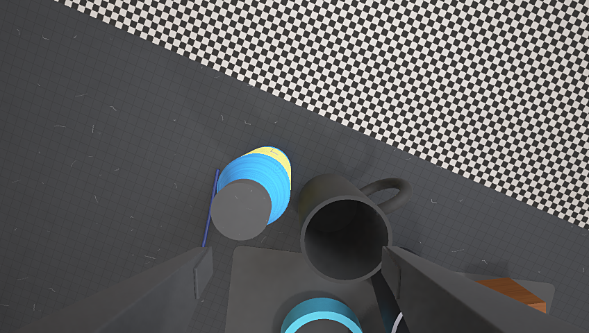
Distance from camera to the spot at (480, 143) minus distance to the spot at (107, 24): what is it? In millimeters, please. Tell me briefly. The spot at (480, 143) is 887 millimetres farther back.
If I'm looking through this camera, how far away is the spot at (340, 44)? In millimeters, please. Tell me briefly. It's about 1111 millimetres away.
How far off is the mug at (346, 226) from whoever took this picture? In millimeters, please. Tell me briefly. 299 millimetres from the camera.
